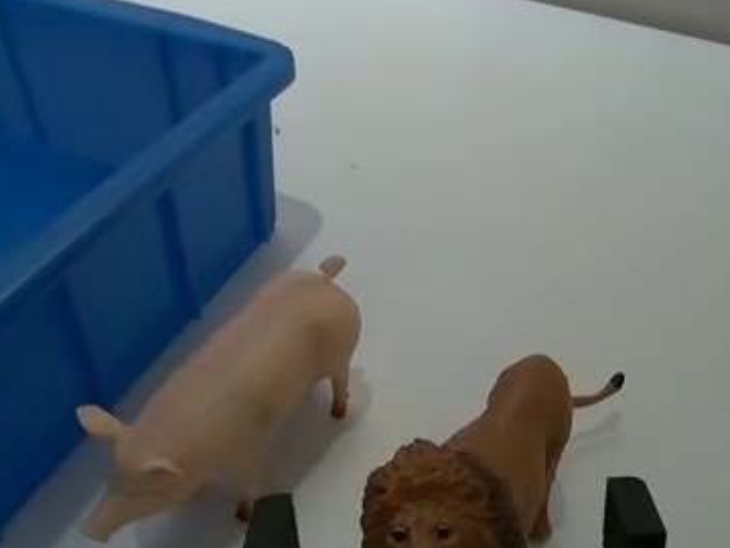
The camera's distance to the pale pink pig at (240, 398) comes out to 0.205 m.
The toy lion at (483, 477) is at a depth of 0.168 m.
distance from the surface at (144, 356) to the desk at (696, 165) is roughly 0.262 m
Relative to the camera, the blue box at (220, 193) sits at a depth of 0.273 m.
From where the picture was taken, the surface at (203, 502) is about 0.228 m away.
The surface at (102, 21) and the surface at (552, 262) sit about 0.192 m from each other.
